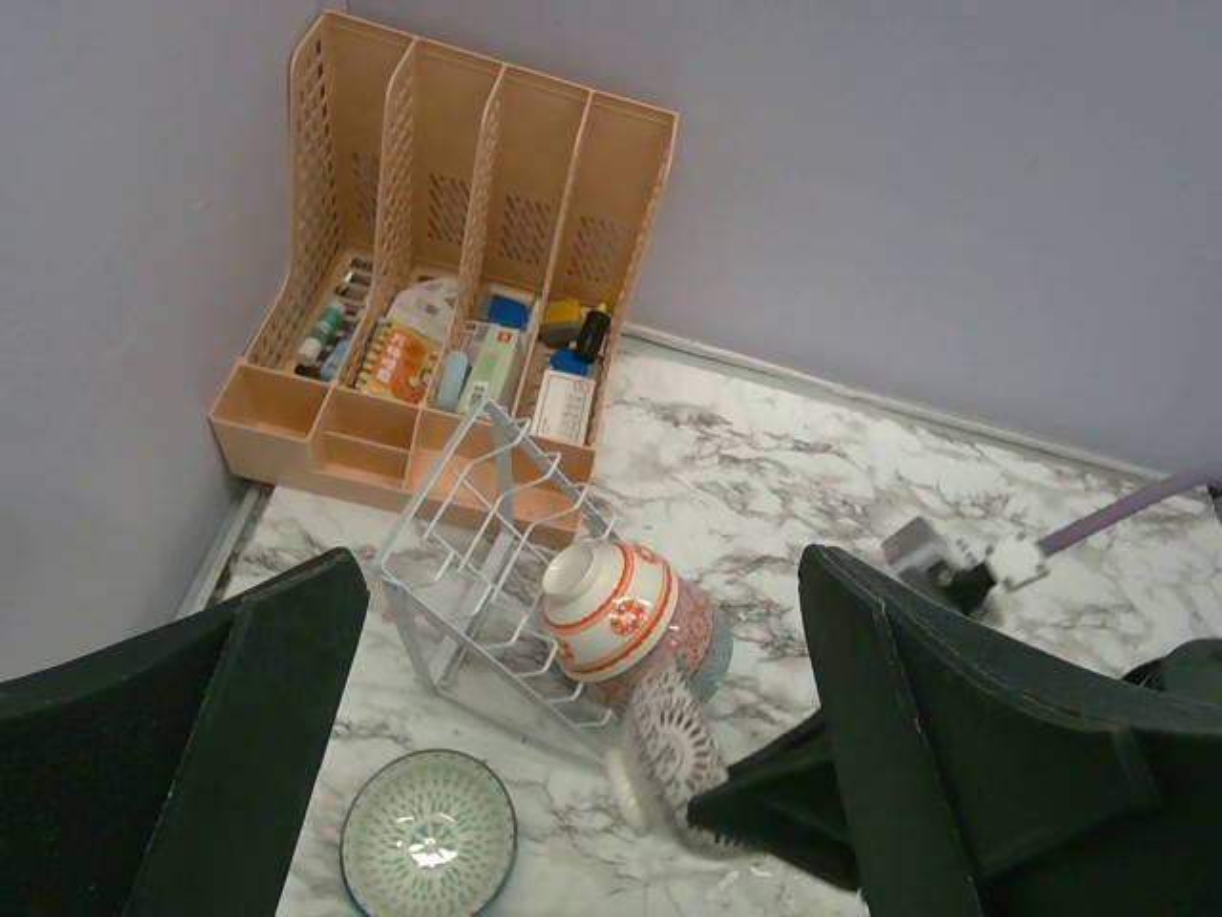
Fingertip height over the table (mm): 512
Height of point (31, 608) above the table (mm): 155
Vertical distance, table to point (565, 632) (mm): 153
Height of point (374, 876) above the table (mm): 45
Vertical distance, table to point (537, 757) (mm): 0
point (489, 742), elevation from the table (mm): 0
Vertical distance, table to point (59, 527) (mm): 175
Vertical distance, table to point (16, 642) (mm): 148
